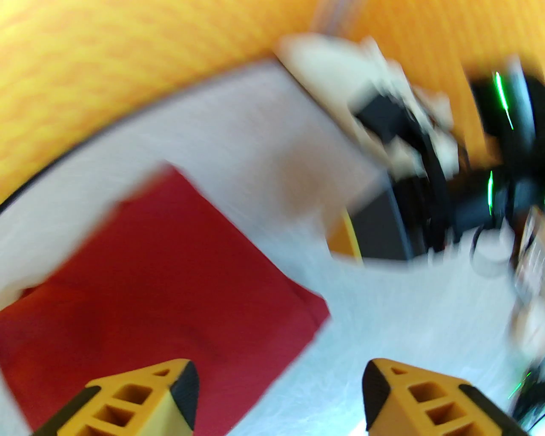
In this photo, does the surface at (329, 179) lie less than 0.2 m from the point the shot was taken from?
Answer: No
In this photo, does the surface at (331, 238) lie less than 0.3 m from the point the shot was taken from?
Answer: Yes
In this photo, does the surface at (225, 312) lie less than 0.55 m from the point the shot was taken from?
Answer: Yes
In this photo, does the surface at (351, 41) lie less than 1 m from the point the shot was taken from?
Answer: Yes
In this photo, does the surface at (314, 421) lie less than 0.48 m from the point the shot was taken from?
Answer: Yes
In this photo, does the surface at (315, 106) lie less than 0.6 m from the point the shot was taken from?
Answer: Yes
